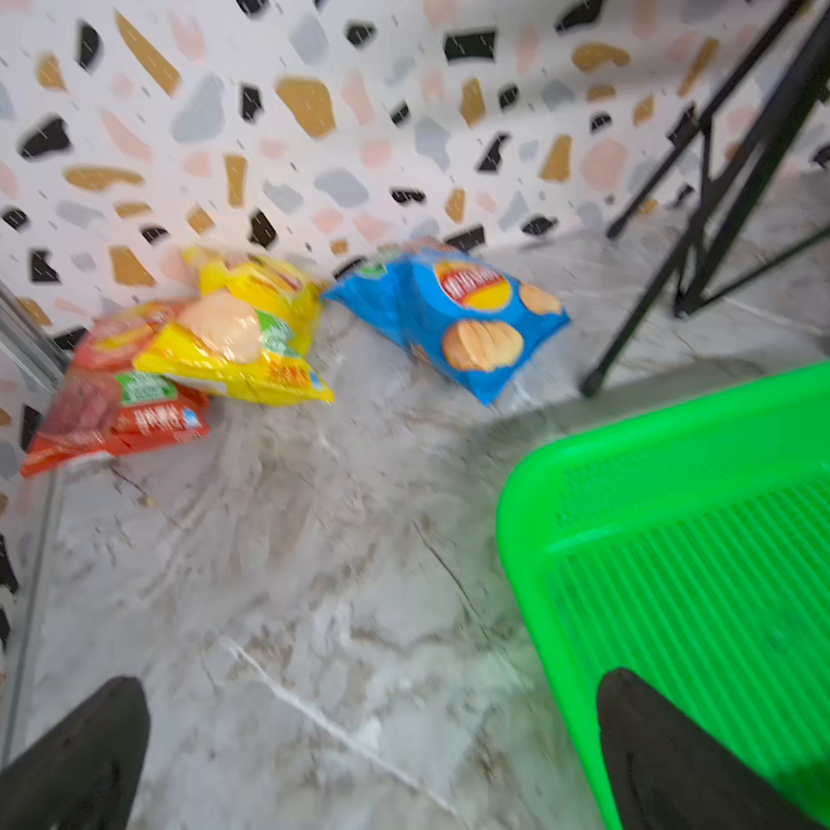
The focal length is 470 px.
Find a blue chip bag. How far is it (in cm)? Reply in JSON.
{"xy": [472, 321], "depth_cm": 39.9}
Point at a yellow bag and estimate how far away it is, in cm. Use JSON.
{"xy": [233, 347], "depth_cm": 38.7}
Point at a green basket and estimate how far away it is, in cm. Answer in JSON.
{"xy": [781, 543], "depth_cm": 35.0}
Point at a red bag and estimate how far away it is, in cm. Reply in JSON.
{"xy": [122, 410], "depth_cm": 39.4}
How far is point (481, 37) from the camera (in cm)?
42.1
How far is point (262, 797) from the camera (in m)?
0.30
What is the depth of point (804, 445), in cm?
35.6
